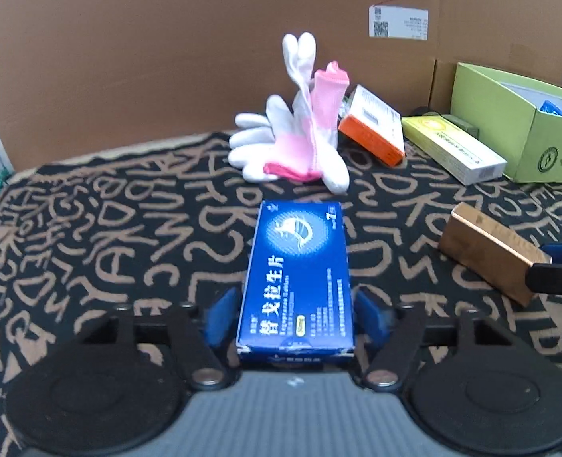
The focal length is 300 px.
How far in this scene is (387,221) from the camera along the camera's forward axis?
0.211m

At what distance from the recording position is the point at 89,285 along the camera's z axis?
17.6 centimetres

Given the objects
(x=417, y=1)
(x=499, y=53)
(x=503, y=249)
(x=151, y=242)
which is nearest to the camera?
(x=503, y=249)

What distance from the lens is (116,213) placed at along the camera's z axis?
233 millimetres

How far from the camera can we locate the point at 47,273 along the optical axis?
184mm

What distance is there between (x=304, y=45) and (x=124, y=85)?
0.714 ft

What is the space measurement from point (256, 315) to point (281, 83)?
0.925 feet

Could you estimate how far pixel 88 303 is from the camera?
0.165m

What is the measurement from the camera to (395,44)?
0.287 m

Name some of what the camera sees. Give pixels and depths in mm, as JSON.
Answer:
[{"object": "blue medicine box", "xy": [300, 275], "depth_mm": 146}]

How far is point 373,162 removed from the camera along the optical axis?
273 millimetres

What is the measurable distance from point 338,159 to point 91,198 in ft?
0.792

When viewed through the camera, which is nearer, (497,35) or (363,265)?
(363,265)

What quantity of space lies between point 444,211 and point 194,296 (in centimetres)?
19.9

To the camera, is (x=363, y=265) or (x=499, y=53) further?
(x=499, y=53)

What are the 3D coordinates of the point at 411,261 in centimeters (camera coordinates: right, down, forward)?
(8.6, 2.3, 18.2)

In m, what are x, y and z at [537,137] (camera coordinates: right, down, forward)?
(0.253, -0.088, 0.199)

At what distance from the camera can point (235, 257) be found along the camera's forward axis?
0.636 ft
